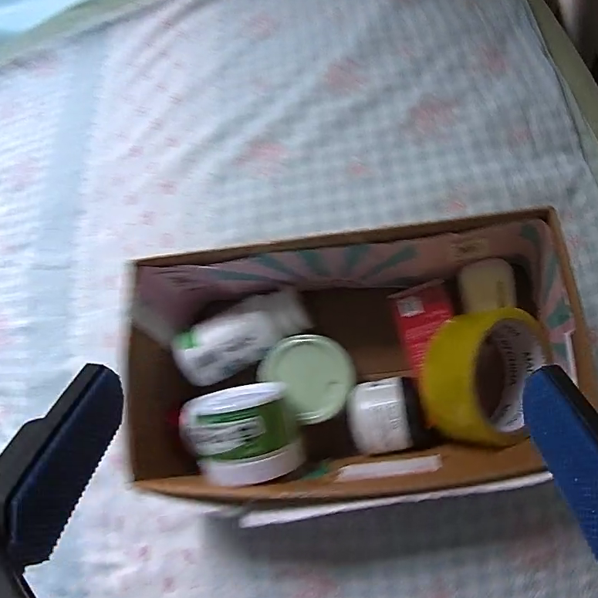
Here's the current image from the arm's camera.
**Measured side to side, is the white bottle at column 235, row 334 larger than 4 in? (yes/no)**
no

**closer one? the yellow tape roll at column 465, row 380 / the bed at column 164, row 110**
the yellow tape roll

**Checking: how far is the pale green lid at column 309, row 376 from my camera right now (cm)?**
34.2 cm

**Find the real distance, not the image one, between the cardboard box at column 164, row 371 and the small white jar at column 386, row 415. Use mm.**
176 mm

